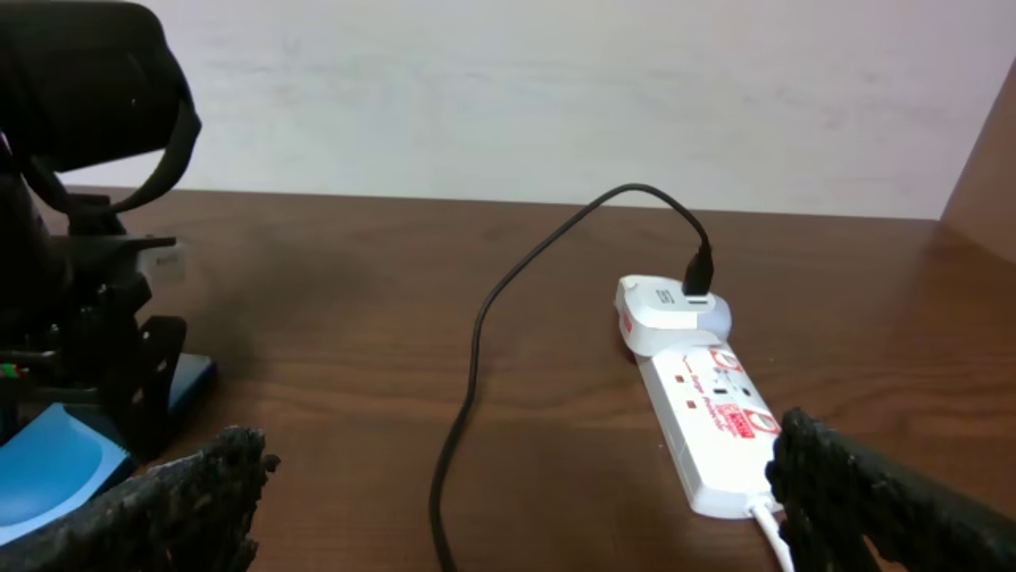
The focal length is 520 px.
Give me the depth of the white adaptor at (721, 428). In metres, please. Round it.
Approximately 0.29m.
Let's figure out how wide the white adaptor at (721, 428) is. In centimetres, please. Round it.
Around 6cm across.
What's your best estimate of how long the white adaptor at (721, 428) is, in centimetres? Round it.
Approximately 16cm.
